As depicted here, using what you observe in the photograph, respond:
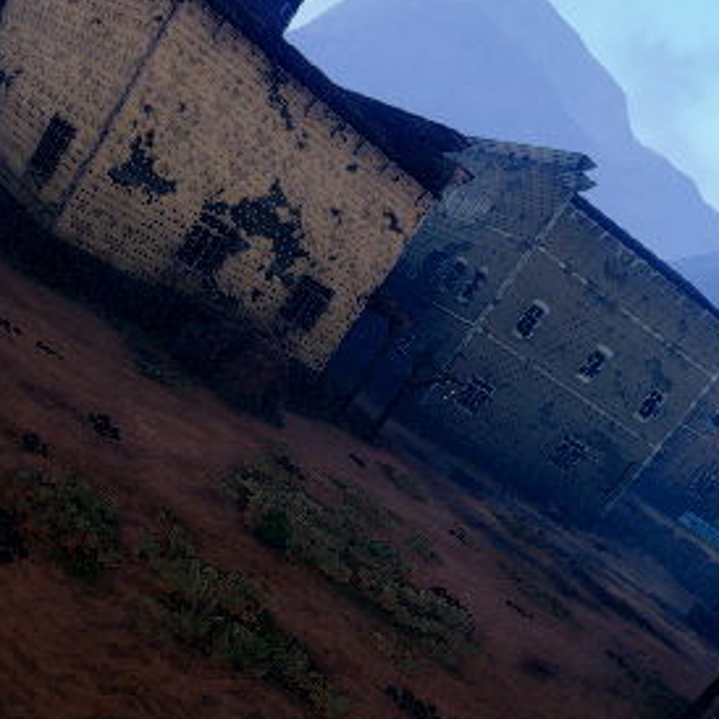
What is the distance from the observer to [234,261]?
22.2 m

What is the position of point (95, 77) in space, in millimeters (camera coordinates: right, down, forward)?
(-6288, -6643, 19512)

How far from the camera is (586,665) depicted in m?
17.3

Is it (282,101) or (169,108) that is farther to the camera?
(282,101)

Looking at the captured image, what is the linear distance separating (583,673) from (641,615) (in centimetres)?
1285

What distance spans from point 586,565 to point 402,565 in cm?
1731

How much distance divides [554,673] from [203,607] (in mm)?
9169

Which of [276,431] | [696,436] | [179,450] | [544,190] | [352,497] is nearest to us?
[179,450]

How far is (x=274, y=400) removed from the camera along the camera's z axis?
20.7 metres

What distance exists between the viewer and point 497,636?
15464 mm

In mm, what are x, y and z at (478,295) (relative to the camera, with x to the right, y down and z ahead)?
(4762, -2652, 37940)

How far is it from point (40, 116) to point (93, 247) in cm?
416

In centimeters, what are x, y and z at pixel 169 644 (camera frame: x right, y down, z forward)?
(-183, 273, 768)

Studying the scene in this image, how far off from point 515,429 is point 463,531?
676 inches

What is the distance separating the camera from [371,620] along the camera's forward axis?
1200 centimetres

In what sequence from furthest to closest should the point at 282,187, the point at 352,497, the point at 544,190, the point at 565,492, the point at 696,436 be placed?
the point at 696,436
the point at 565,492
the point at 544,190
the point at 282,187
the point at 352,497

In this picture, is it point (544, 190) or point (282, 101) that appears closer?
point (282, 101)

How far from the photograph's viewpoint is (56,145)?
19821mm

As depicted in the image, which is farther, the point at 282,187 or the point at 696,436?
the point at 696,436

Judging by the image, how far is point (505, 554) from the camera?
2358 centimetres

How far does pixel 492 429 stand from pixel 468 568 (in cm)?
1999

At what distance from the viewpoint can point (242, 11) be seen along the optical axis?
20400 millimetres

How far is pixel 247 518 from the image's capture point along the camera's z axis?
12.4m
